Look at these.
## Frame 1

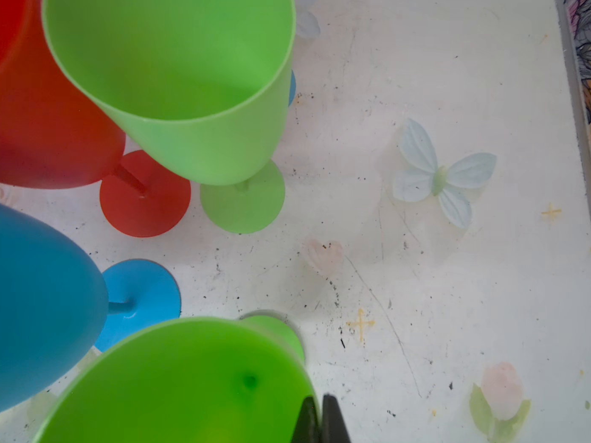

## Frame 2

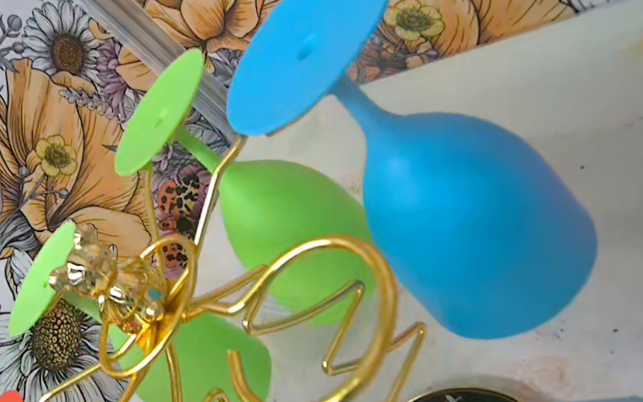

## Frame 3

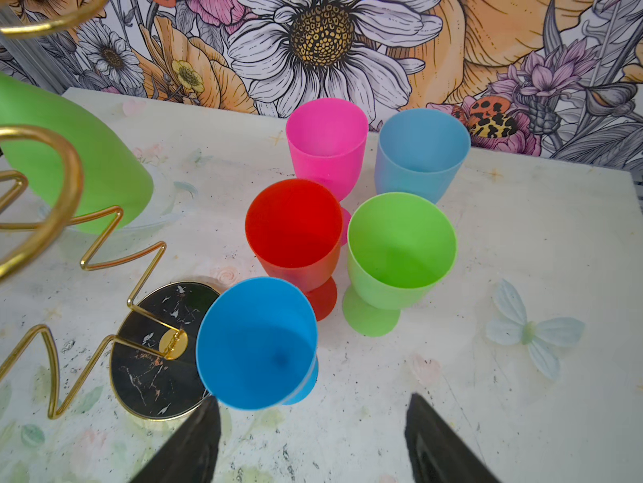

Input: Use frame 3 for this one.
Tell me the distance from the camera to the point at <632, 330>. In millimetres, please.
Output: 337 millimetres
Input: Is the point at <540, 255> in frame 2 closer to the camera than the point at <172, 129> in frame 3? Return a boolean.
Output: True
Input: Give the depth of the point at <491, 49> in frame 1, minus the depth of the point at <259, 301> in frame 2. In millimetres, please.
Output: 74 millimetres
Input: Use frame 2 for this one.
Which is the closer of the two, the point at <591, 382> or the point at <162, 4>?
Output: The point at <591, 382>
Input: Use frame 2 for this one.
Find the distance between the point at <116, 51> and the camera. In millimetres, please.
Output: 806 millimetres
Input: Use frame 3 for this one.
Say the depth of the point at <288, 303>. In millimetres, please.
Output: 224 millimetres
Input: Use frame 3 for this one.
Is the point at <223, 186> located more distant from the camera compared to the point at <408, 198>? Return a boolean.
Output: True
